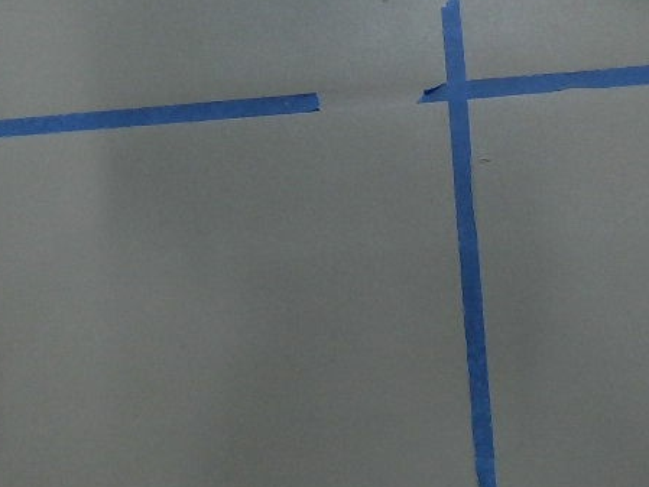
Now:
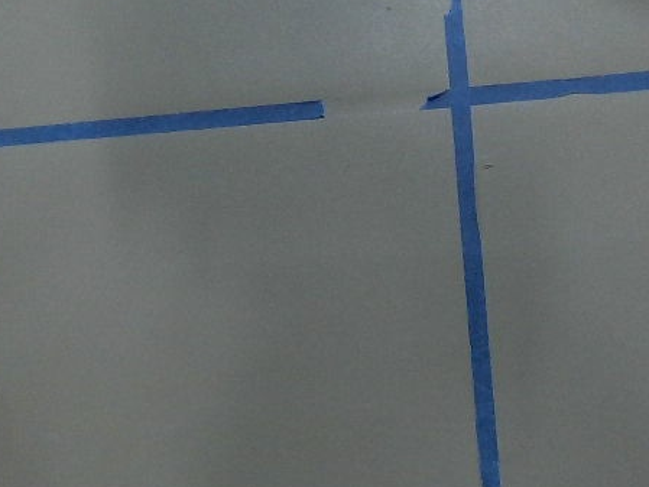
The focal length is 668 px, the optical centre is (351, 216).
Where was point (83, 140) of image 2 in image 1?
[74, 132]
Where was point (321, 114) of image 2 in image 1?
[317, 107]
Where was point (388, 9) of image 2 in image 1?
[385, 1]
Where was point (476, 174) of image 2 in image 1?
[473, 168]
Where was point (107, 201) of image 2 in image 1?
[99, 194]
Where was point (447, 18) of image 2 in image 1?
[444, 10]
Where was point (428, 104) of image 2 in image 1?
[425, 98]
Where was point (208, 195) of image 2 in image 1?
[202, 189]
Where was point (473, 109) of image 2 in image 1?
[470, 102]
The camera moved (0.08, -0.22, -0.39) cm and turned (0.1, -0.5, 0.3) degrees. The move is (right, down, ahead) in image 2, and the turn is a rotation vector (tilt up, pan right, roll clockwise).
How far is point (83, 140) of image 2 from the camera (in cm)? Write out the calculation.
Same point in image 1: (74, 132)
Lens distortion: small
Corrected for the turn = (74, 132) rotated by (-0.1, 0.5, -0.3) degrees = (80, 135)
Parallax in y = 135 − 140 = -5 px, too small to triangulate
Depth ≈ 36.4 cm
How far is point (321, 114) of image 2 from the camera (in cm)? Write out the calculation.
Same point in image 1: (317, 107)
Lens distortion: small
Corrected for the turn = (317, 107) rotated by (-0.1, 0.5, -0.3) degrees = (322, 108)
Parallax in y = 108 − 114 = -6 px, too small to triangulate
Depth ≈ 35.5 cm
